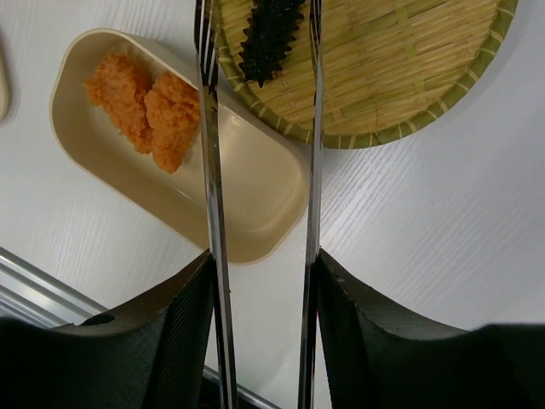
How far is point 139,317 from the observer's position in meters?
0.073

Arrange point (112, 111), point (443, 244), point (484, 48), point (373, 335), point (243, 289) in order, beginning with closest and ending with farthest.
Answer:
point (373, 335)
point (484, 48)
point (112, 111)
point (443, 244)
point (243, 289)

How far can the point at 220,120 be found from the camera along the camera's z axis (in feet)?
0.820

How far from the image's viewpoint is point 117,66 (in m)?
0.219

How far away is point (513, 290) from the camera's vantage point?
265mm

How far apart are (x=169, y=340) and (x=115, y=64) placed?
20.8 cm

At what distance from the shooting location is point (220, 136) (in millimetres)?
256

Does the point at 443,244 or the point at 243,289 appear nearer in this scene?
the point at 443,244

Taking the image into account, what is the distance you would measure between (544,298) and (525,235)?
6.0 centimetres

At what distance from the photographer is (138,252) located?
31.7cm

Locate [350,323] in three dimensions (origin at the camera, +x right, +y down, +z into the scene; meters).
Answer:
(0.018, 0.027, 0.077)

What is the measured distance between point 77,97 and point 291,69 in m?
0.156

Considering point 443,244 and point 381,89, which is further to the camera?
point 443,244

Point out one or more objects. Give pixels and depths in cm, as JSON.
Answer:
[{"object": "woven plate", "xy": [409, 77], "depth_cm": 20.9}, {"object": "orange chunks", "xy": [145, 102], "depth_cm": 22.1}]

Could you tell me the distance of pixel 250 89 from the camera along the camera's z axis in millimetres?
225

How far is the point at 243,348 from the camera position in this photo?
0.340m

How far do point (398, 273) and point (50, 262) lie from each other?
0.340 meters

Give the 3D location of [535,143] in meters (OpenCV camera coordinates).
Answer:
(0.177, -0.043, 0.223)
